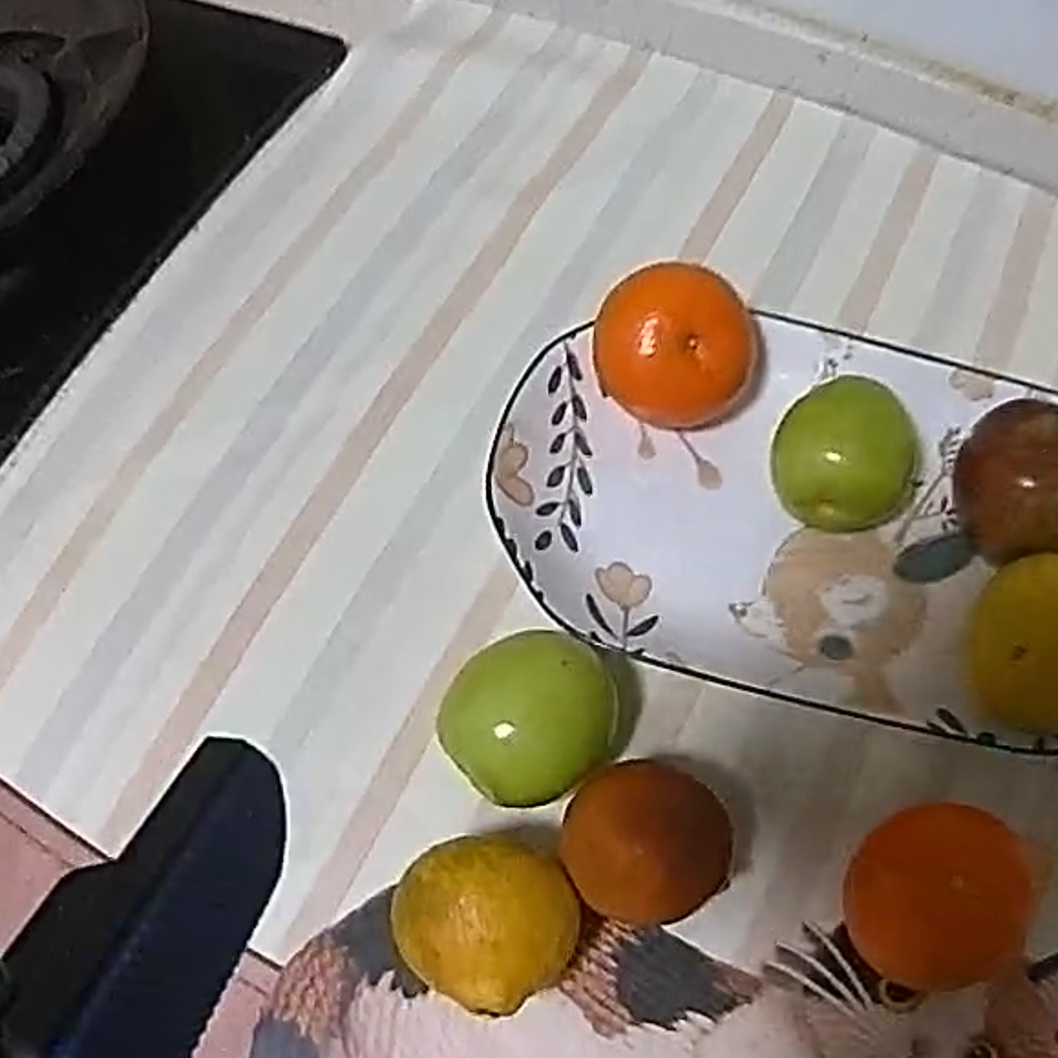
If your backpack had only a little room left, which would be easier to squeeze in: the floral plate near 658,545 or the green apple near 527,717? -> the green apple
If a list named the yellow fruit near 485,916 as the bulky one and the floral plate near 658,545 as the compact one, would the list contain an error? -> yes
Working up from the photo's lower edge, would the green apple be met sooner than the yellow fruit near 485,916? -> no
